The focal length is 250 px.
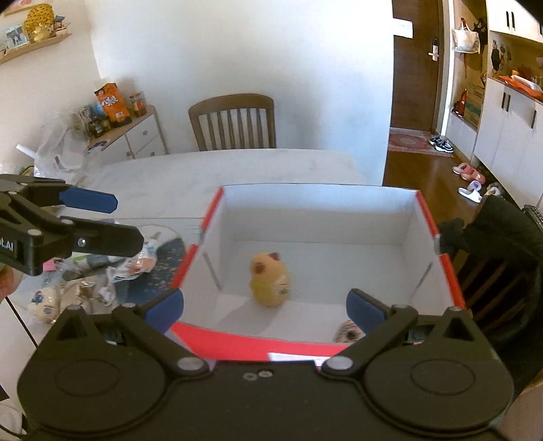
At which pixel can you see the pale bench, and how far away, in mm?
[237,169], 603 mm

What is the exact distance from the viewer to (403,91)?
86.56 inches

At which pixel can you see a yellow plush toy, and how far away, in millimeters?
[270,283], 281 millimeters

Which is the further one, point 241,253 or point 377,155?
point 377,155

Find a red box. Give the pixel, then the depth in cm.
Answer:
(451, 271), 20.0 cm

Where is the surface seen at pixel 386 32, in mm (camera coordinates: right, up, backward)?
(551, 930, -794)

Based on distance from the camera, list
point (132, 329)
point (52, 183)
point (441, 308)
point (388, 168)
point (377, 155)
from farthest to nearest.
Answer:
point (388, 168) → point (377, 155) → point (441, 308) → point (52, 183) → point (132, 329)

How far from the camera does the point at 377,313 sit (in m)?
0.10

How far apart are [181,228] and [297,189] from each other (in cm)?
25.0

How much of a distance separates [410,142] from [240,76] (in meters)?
2.05

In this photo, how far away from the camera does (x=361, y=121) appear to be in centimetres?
115.0

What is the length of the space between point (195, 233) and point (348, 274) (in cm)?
27.5

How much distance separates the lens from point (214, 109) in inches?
46.26

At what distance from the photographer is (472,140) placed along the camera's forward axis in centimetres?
172.2

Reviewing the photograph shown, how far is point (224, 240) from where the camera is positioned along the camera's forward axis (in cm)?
36.2

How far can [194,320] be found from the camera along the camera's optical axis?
10.54 inches

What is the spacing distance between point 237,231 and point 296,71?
1014 millimetres

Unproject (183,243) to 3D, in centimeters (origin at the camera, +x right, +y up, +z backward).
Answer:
(-14.9, -2.0, -43.5)

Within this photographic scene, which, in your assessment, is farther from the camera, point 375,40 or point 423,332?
point 375,40

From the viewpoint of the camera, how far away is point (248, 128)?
1.26 metres
